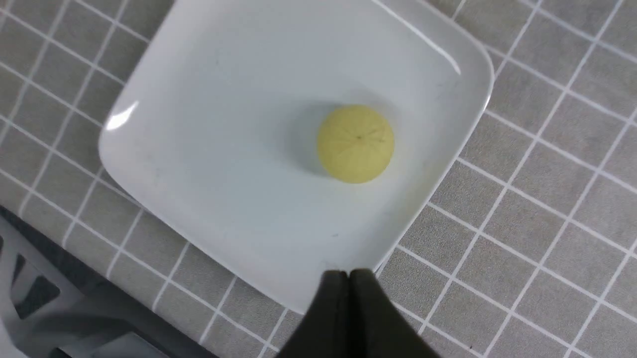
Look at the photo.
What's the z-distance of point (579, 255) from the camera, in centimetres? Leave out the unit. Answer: 33.2
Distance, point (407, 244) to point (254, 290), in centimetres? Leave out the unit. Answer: 13.0
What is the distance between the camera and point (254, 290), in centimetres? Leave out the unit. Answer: 36.9
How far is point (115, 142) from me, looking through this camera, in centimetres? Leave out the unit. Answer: 36.2
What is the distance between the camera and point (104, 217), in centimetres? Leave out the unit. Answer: 39.0
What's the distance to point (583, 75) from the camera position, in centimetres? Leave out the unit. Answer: 33.1
